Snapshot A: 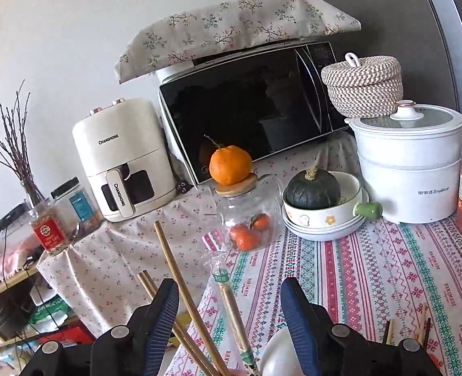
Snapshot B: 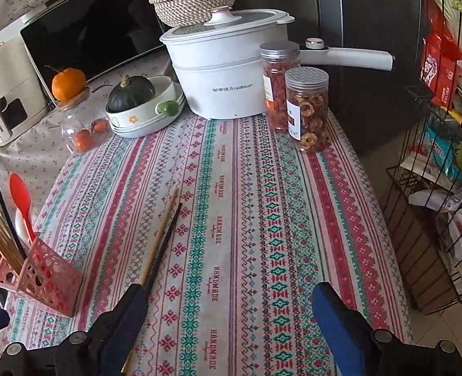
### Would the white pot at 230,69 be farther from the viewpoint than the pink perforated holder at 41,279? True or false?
true

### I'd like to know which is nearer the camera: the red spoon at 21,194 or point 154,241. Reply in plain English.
Comparing how far the red spoon at 21,194 and point 154,241 are from the camera, the nearer is the red spoon at 21,194.

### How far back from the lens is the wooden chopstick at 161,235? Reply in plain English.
Seen from the camera, the wooden chopstick at 161,235 lies at a depth of 30.4 cm.

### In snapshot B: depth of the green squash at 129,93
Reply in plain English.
The green squash at 129,93 has a depth from the camera of 43.0 cm.

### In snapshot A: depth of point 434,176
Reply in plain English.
Along the camera's viewing axis, point 434,176 is 29.4 cm out.

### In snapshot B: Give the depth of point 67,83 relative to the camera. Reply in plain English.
The camera is separated from point 67,83 by 41.0 cm.

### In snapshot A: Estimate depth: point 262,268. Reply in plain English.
Seen from the camera, point 262,268 lies at a depth of 41.0 cm.

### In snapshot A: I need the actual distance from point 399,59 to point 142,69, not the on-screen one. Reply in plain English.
Point 399,59 and point 142,69 are 64.1 cm apart.

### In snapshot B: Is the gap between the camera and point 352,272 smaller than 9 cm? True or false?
false

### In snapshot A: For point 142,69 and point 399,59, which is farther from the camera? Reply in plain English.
Checking point 142,69 against point 399,59, the farther from the camera turns out to be point 399,59.

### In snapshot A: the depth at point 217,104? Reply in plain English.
The depth of point 217,104 is 52.5 cm.

